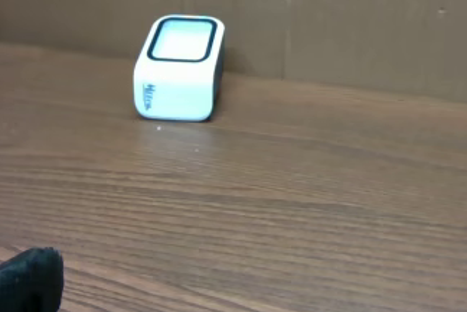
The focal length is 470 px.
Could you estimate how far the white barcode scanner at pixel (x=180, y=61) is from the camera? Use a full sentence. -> The z-distance from the camera to the white barcode scanner at pixel (x=180, y=61) is 20.8in.
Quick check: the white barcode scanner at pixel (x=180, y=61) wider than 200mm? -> no
